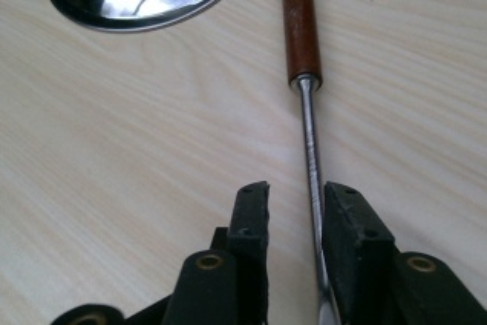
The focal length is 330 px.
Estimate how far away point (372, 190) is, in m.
0.152
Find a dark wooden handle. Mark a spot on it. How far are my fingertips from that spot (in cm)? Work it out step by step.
Where the fingertips would meet: at (289, 203), depth ≈ 11.2 cm
Dark wooden handle: at (302, 48), depth ≈ 16.6 cm
Ahead = object depth − fingertip depth = 16.6 − 11.2 = 5.4 cm
Right of the fingertips ≈ 1.1 cm
Down from the fingertips ≈ -7.4 cm
Total distance = √(ahead² + right² + down²) = √(5.4² + 1.1² + (-7.4)²) = 9.2 cm
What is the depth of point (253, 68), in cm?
18.5
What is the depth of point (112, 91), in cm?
18.8
